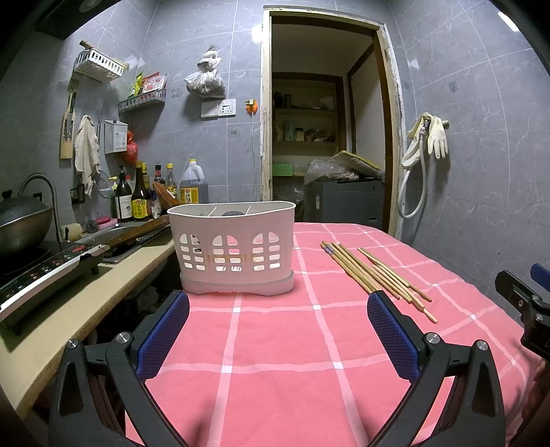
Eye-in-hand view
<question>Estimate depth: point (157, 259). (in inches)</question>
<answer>Approximately 16.5 in.</answer>
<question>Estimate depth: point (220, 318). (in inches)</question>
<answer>Approximately 9.6 in.</answer>
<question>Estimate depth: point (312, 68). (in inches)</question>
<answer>Approximately 70.3 in.</answer>
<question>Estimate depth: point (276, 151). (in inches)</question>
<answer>Approximately 85.0 in.</answer>
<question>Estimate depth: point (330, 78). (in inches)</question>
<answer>Approximately 72.7 in.</answer>
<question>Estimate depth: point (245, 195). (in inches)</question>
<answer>Approximately 38.7 in.</answer>
